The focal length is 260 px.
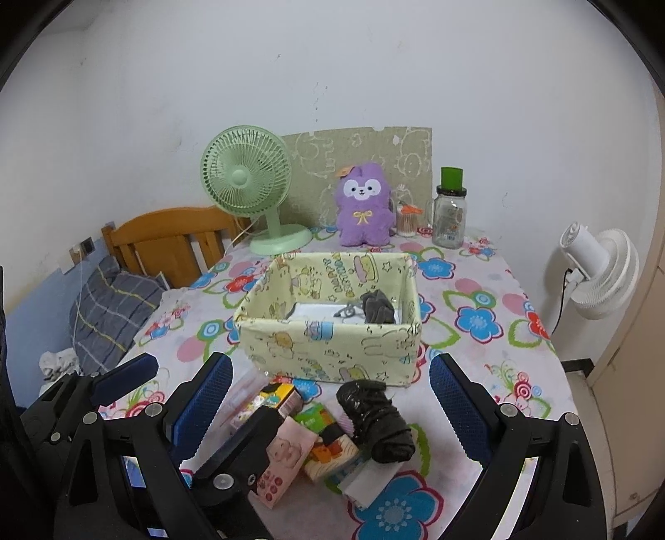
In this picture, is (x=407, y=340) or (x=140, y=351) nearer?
(x=407, y=340)

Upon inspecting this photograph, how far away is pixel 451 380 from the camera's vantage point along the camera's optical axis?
0.09 meters

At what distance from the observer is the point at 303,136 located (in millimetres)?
616

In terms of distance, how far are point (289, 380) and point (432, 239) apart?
1.541 feet

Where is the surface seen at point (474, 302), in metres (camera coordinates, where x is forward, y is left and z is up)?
(0.382, -0.242, -0.030)

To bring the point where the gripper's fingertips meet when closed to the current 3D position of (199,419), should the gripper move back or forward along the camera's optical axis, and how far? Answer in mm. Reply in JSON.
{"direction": "back", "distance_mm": 55}

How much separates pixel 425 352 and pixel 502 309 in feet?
0.57

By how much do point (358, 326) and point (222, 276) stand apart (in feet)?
1.42

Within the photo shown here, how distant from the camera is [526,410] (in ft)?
0.67

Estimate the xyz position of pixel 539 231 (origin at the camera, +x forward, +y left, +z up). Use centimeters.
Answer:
(58.2, -64.4, 16.4)

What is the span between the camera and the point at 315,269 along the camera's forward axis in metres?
0.38

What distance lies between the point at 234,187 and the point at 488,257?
584mm

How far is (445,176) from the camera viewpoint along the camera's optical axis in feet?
1.58

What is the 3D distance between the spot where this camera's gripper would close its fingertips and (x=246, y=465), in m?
0.07

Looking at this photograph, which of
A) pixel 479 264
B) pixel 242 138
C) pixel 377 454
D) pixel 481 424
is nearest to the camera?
pixel 481 424

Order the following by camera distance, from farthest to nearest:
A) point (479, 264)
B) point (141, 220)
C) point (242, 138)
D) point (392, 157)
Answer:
point (141, 220) > point (392, 157) > point (479, 264) > point (242, 138)

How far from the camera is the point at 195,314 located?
44.0cm

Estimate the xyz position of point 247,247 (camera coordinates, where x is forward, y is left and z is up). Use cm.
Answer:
(68.4, 23.1, 10.3)

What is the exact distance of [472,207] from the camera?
24.24 inches

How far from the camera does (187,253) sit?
89.5 centimetres

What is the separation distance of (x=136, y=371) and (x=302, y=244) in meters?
0.55

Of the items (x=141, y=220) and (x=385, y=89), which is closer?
(x=385, y=89)

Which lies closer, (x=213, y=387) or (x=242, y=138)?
(x=213, y=387)

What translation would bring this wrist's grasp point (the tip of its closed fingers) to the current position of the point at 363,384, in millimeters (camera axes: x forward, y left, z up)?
(119, -33, -66)

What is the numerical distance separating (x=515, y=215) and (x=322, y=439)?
29.52 inches

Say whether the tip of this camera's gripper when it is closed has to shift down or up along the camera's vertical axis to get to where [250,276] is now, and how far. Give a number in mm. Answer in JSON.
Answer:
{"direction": "up", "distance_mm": 56}

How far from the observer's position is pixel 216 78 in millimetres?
534
